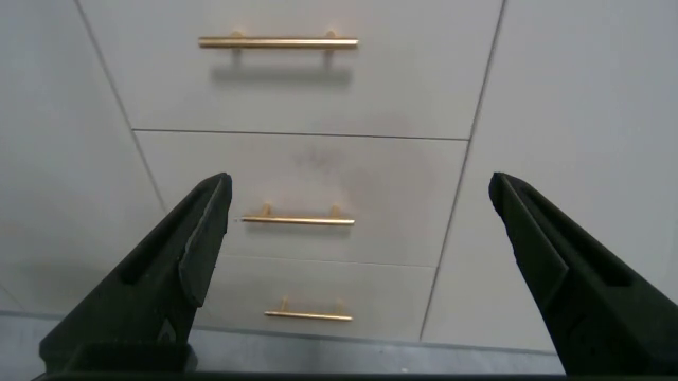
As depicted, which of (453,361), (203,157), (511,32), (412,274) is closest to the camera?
(511,32)

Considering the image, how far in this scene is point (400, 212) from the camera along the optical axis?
17.75 inches

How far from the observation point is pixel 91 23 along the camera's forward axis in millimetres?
325

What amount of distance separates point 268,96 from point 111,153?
227 mm

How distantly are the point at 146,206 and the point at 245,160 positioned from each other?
183 millimetres

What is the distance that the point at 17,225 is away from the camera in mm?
546

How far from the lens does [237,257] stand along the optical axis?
1.779 feet

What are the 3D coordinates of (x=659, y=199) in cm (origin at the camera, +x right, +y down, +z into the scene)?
(38.5, 0.8, 40.7)

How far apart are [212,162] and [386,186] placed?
215 millimetres

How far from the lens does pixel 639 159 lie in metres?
0.373

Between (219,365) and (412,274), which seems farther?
(219,365)

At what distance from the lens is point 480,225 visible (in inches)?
17.92

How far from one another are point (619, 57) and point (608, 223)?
22.7 centimetres

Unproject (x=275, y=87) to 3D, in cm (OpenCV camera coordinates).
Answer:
(-6.2, -10.8, 35.3)

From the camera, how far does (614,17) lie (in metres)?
0.286

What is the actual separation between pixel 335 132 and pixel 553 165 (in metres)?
0.249

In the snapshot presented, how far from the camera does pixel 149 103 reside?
0.377 m

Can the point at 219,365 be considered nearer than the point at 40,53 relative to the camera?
No

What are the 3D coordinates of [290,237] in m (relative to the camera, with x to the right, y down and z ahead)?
(-0.066, 0.065, 0.500)

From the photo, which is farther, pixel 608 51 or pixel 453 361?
pixel 453 361

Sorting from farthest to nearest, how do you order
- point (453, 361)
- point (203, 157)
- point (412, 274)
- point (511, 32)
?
point (453, 361) > point (412, 274) > point (203, 157) > point (511, 32)

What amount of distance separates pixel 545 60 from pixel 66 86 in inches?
19.28

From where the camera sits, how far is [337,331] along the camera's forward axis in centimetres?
66.8
